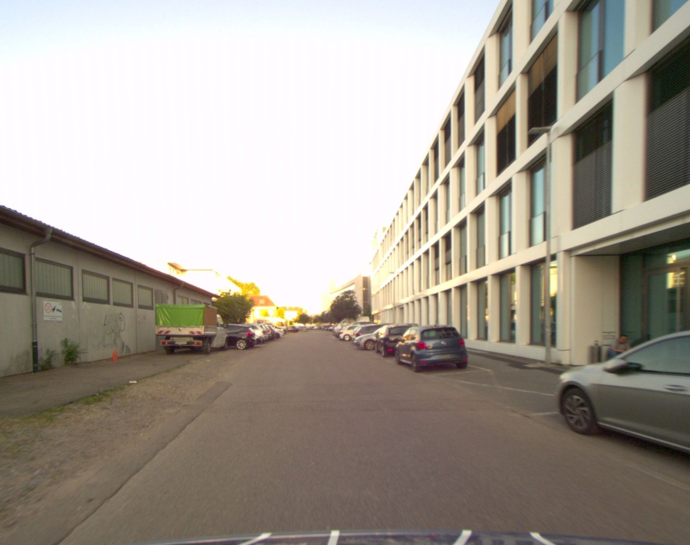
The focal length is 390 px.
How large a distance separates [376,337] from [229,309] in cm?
1795

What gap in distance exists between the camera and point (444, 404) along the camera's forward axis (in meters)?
7.37

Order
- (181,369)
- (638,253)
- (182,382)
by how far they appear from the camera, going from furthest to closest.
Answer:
(181,369)
(638,253)
(182,382)

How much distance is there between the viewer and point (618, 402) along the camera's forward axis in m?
4.33

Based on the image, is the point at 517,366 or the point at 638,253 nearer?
the point at 638,253

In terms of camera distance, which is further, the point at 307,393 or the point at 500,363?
the point at 500,363

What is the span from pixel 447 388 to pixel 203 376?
23.1 ft

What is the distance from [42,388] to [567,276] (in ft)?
45.0

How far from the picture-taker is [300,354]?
19559mm

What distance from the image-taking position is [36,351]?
9.83 meters

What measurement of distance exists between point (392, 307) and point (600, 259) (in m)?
38.0

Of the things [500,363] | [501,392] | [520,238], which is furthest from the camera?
[520,238]

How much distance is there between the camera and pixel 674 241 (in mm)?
9259

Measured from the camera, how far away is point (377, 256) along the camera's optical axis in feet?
225

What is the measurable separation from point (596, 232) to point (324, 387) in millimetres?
7939

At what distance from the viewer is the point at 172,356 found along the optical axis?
16675 mm

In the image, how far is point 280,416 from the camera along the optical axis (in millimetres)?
6652

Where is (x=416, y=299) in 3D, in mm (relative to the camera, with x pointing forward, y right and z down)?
(33245, 6013, 2477)

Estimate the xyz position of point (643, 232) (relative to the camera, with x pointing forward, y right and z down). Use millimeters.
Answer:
(9036, 6593, -812)

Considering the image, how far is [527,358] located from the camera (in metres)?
13.3

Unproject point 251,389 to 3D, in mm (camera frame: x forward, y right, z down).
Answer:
(9357, -2364, 2957)

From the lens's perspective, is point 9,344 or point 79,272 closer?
point 9,344

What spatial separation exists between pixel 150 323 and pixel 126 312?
260cm
